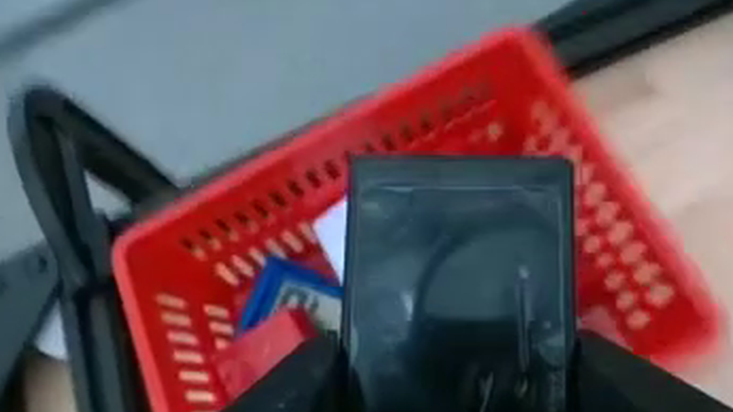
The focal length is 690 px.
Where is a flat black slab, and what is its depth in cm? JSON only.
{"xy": [462, 366], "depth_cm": 9.3}
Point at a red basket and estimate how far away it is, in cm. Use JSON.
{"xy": [602, 249], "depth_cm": 19.5}
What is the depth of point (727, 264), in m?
0.22
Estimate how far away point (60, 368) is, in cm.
26.7
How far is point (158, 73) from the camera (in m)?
1.32
